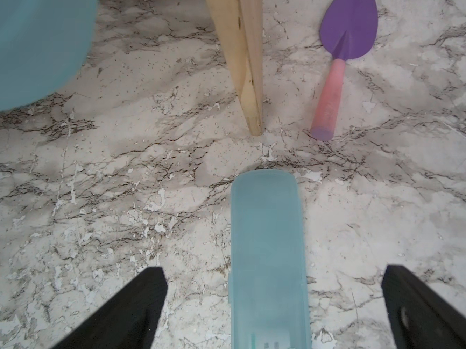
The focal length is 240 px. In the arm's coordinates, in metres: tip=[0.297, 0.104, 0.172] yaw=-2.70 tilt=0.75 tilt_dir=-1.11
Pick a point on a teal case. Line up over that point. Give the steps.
Teal case: at (266, 280)
Spot straight below the gripper: (269, 246)
Error right in the image ≈ -0.003 m
Error up in the image ≈ -0.030 m
Image right, in the arm's axes = (cos(yaw), sin(yaw)) = (cos(-2.70), sin(-2.70)) = (-0.904, -0.427)
Image up, in the arm's axes = (-sin(yaw), cos(yaw)) = (0.427, -0.904)
Move = error right × image right + error up × image up = -0.003 × (-0.904, -0.427) + (-0.030) × (0.427, -0.904) = (-0.010, 0.028) m
New position = tip + move = (0.297, 0.104) + (-0.010, 0.028) = (0.287, 0.132) m
Length of the move = √((-0.010)² + 0.028²) = 0.030 m
Already lined up (within 0.02 m)? 0.030 ≥ 0.02, so no
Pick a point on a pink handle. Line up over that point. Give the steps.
Pink handle: at (322, 129)
Spot straight below the gripper: (269, 246)
Error right in the image ≈ 0.055 m
Error up in the image ≈ 0.112 m
Image right, in the arm's axes = (cos(yaw), sin(yaw)) = (cos(-2.70), sin(-2.70)) = (-0.904, -0.427)
Image up, in the arm's axes = (-sin(yaw), cos(yaw)) = (0.427, -0.904)
Move = error right × image right + error up × image up = 0.055 × (-0.904, -0.427) + 0.112 × (0.427, -0.904) = (-0.002, -0.125) m
New position = tip + move = (0.297, 0.104) + (-0.002, -0.125) = (0.295, -0.021) m
Length of the move = √((-0.002)² + (-0.125)²) = 0.125 m
Already lined up (within 0.02 m)? 0.125 ≥ 0.02, so no
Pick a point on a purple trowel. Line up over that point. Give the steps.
Purple trowel: at (348, 31)
Spot straight below the gripper: (269, 246)
Error right in the image ≈ 0.101 m
Error up in the image ≈ 0.250 m
Image right, in the arm's axes = (cos(yaw), sin(yaw)) = (cos(-2.70), sin(-2.70)) = (-0.904, -0.427)
Image up, in the arm's axes = (-sin(yaw), cos(yaw)) = (0.427, -0.904)
Move = error right × image right + error up × image up = 0.101 × (-0.904, -0.427) + 0.250 × (0.427, -0.904) = (0.015, -0.269) m
New position = tip + move = (0.297, 0.104) + (0.015, -0.269) = (0.312, -0.165) m
Length of the move = √(0.015² + (-0.269)²) = 0.269 m
Already lined up (within 0.02 m)? 0.269 ≥ 0.02, so no
